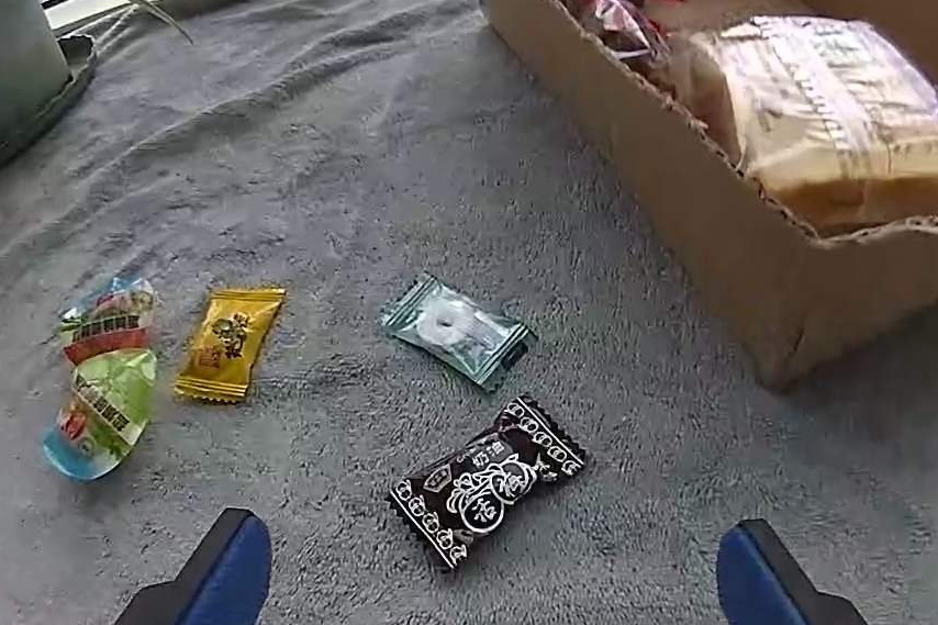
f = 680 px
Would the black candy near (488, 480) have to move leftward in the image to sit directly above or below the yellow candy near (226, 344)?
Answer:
yes
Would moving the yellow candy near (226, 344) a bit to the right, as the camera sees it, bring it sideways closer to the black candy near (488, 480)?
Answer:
yes
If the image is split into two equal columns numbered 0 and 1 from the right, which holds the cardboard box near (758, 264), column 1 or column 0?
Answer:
column 0
